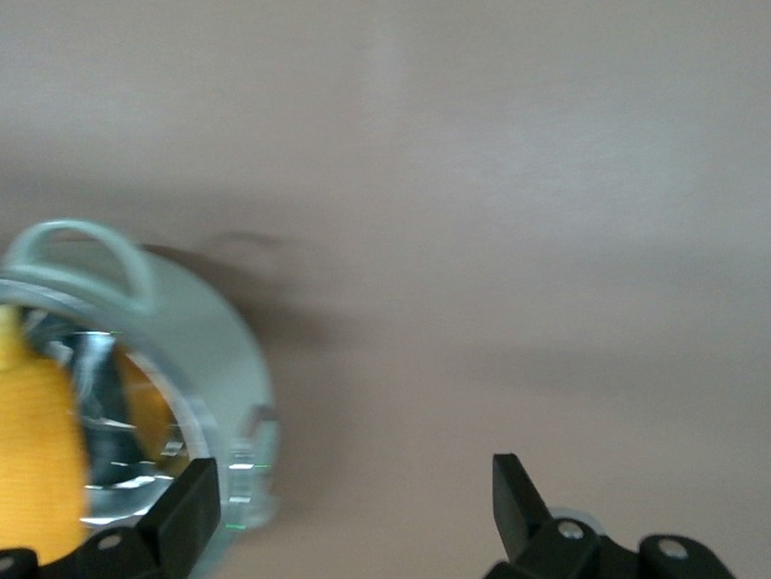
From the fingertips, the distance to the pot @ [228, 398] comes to 145 millimetres.
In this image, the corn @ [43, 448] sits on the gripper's left.
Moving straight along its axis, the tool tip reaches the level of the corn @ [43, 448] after 85 millimetres.
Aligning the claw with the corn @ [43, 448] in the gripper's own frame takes 175 millimetres left and 35 millimetres down.
